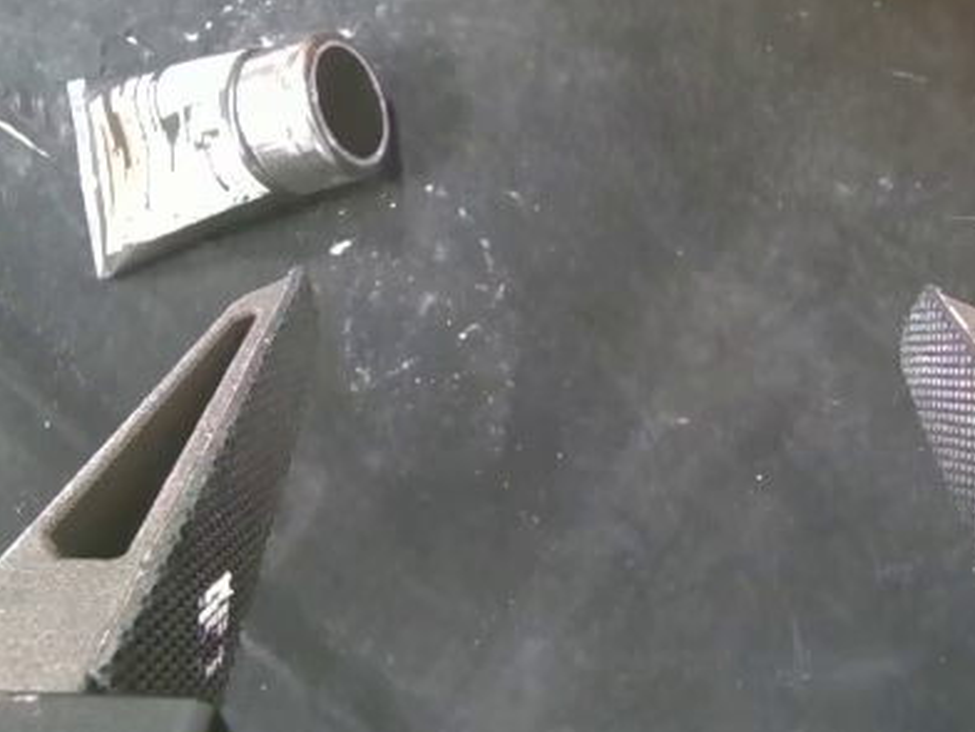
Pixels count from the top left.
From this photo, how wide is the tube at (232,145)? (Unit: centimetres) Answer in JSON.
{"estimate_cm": 5.0}

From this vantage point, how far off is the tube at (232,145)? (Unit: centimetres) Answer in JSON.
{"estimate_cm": 25.4}

